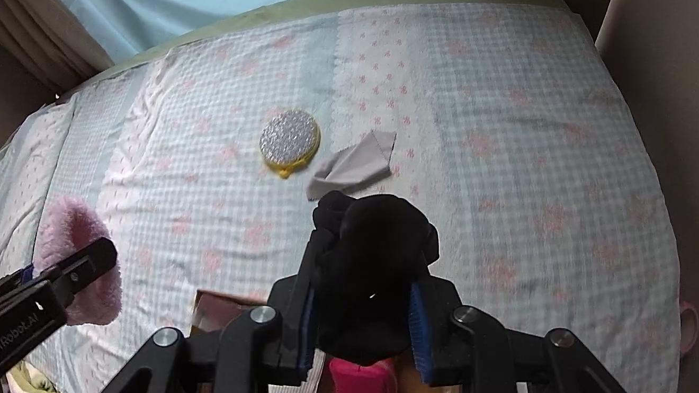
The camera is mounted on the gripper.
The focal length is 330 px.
(1) length the grey cloth at column 361, row 163 please
Answer in millimeters.
Solution: About 151 mm.
(2) Along the viewing direction, how far away is the grey cloth at column 361, row 163, in millimeters?
Solution: About 485 mm.
